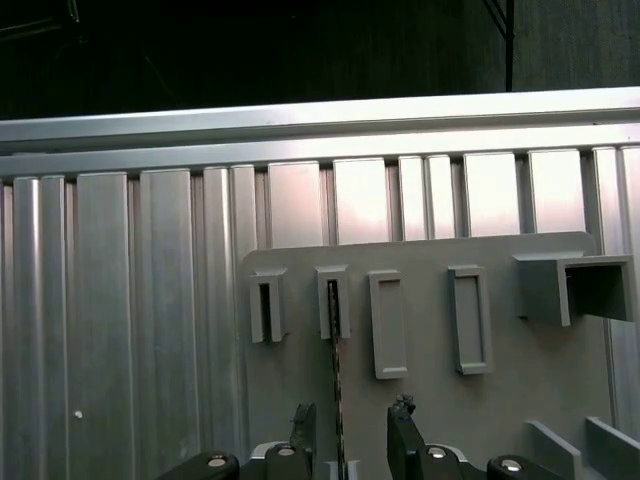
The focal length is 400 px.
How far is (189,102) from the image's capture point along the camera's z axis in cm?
108.7

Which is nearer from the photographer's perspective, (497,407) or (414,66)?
(497,407)

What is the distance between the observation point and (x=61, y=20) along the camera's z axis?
1108 millimetres

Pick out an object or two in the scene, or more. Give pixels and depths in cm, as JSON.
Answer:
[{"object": "fixture", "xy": [500, 421], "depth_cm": 22.8}]

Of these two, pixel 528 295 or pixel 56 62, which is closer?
pixel 528 295

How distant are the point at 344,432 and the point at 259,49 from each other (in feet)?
3.593

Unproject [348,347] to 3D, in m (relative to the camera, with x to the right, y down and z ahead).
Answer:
(0.017, 0.059, 0.229)

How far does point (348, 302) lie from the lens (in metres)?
0.212

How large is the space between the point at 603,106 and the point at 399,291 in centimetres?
17.1

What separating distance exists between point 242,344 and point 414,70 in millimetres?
1047

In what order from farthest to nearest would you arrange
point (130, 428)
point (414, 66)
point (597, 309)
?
point (414, 66)
point (130, 428)
point (597, 309)

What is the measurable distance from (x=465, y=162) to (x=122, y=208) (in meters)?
0.211

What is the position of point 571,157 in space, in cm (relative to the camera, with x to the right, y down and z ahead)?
(15.5, -5.4, 24.0)

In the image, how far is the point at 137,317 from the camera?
0.238m

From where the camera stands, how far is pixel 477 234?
0.238m

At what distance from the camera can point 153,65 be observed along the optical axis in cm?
109.6

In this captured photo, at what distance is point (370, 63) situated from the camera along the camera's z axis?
108.3cm

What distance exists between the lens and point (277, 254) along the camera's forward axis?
0.761 feet
